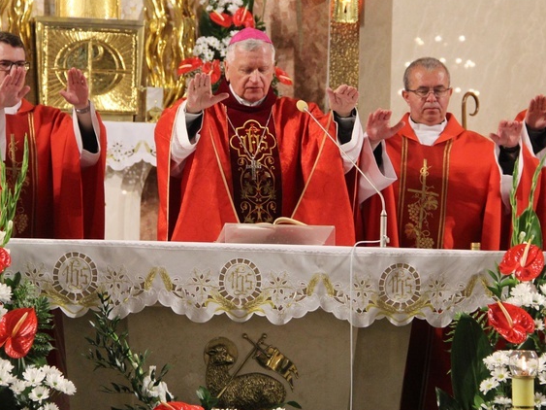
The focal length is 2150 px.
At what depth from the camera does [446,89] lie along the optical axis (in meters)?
11.0

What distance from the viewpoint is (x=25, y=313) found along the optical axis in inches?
261

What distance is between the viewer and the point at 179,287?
287 inches

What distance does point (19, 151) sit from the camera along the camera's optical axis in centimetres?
1065

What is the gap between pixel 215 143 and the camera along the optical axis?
10.4m

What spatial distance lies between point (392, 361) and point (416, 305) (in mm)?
411

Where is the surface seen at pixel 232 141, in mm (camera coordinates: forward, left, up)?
(10699, 202, 316)

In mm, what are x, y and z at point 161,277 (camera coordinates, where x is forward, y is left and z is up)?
(7301, 378, -245)

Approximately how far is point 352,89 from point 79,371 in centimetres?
267

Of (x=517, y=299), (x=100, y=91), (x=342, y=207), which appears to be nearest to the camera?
(x=517, y=299)

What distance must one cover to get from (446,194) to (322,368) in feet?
11.2

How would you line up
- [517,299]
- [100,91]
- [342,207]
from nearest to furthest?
[517,299] < [342,207] < [100,91]

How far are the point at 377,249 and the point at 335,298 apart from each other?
8.9 inches

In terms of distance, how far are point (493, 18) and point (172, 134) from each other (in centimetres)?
574

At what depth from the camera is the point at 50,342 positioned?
8.37 metres

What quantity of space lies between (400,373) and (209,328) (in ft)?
2.44

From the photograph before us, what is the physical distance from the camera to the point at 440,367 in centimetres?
972

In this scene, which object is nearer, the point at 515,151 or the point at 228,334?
the point at 228,334

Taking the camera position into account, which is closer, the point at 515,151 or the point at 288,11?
the point at 515,151

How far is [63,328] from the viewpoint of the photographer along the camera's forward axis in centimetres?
772

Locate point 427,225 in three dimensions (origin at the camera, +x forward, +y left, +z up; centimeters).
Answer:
(1082, -78, -10)

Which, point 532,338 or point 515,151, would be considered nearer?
point 532,338

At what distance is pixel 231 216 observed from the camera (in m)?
10.1
